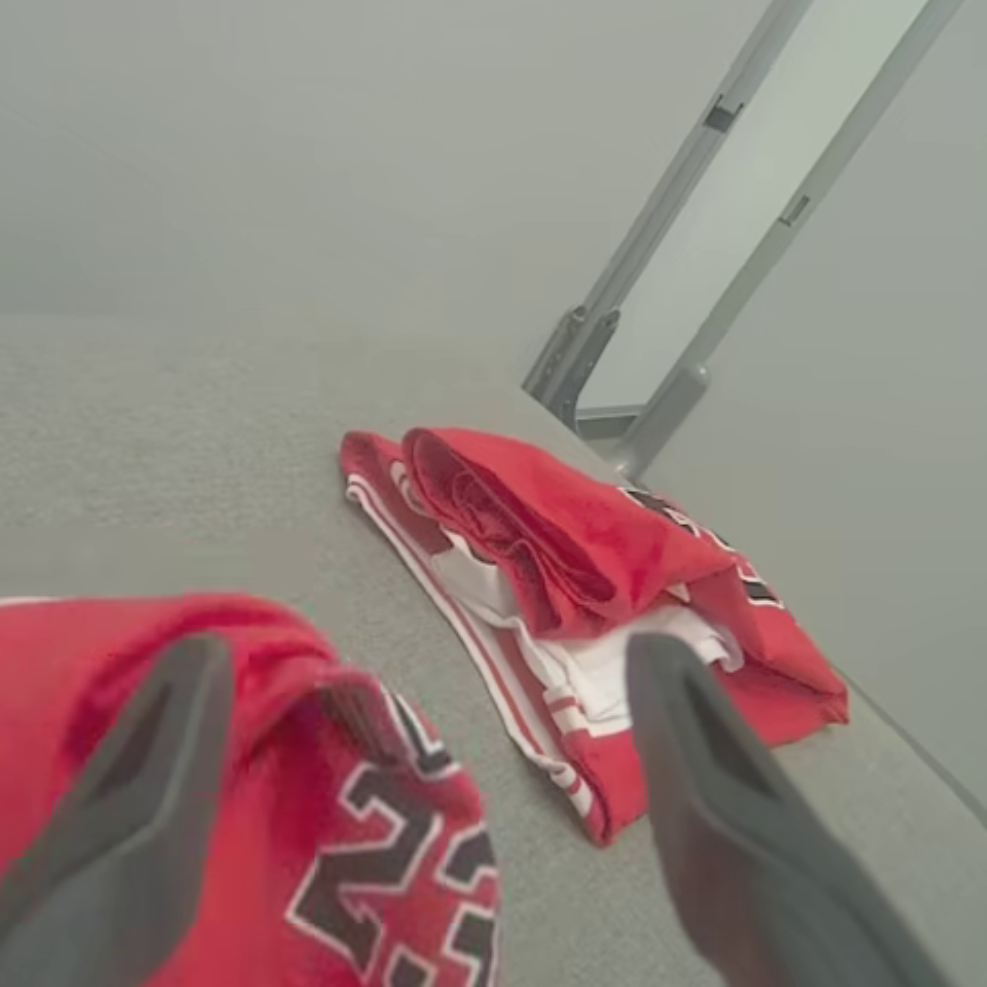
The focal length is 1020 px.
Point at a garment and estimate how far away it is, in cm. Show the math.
Position in the image: (560, 562)
Edge pixels: (478, 663), (684, 513)
Size in pixels = √((684 - 478)² + (663 - 513)²) = 255 px
Physical size ≈ 9.6 cm
Distance from the camera = focal length · physical size / size in pixels = 1020 · 9.6 / 255 = 38.4 cm
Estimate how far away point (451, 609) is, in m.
0.380
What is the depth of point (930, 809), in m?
0.461
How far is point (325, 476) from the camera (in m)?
0.419
